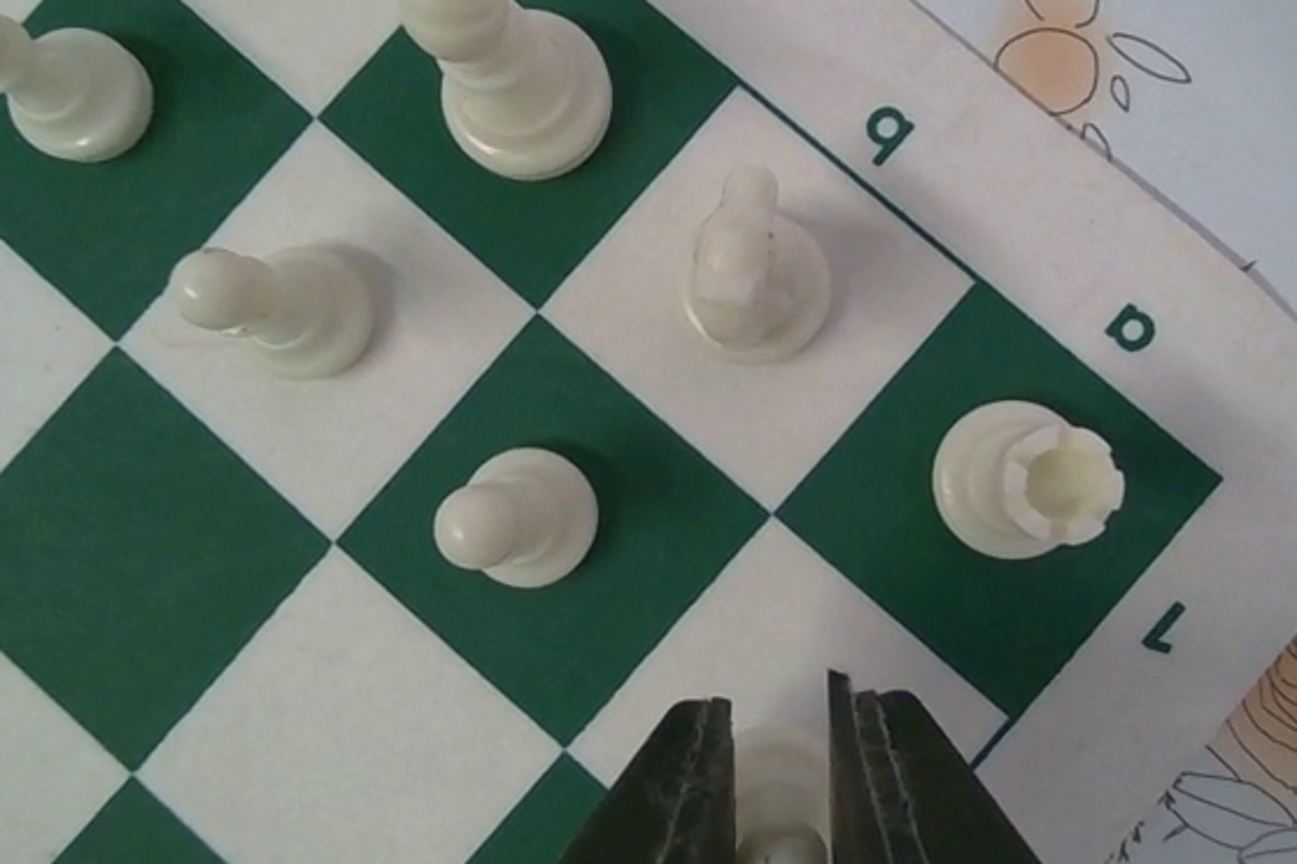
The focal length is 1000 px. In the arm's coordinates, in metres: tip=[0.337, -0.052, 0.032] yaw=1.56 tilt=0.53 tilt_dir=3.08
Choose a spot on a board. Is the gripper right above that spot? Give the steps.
Board: pixel (185, 725)
Spot straight below the gripper: (800, 705)
Gap right in the image ≈ -0.074 m
Gap up in the image ≈ -0.003 m
Image right, in the arm's axes = (cos(yaw), sin(yaw)) = (cos(1.56), sin(1.56)) = (0.011, 1.000)
Image up, in the arm's axes = (-sin(yaw), cos(yaw)) = (-1.000, 0.011)
Move = gap right × image right + gap up × image up = -0.074 × (0.011, 1.000) + (-0.003) × (-1.000, 0.011) = (0.002, -0.074) m
Target = tip + move = (0.337, -0.052) + (0.002, -0.074) = (0.339, -0.126) m
Length of the move = √(0.002² + (-0.074)²) = 0.074 m
Lined up (within 0.02 m)? 0.074 ≥ 0.02, so no
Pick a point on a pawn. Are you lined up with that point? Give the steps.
Pawn: pixel (68, 75)
Spot straight below the gripper: (800, 705)
Gap right in the image ≈ -0.083 m
Gap up in the image ≈ 0.073 m
Image right, in the arm's axes = (cos(yaw), sin(yaw)) = (cos(1.56), sin(1.56)) = (0.011, 1.000)
Image up, in the arm's axes = (-sin(yaw), cos(yaw)) = (-1.000, 0.011)
Move = gap right × image right + gap up × image up = -0.083 × (0.011, 1.000) + 0.073 × (-1.000, 0.011) = (-0.074, -0.082) m
Target = tip + move = (0.337, -0.052) + (-0.074, -0.082) = (0.263, -0.134) m
Length of the move = √((-0.074)² + (-0.082)²) = 0.110 m
Lined up (within 0.02 m)? 0.110 ≥ 0.02, so no
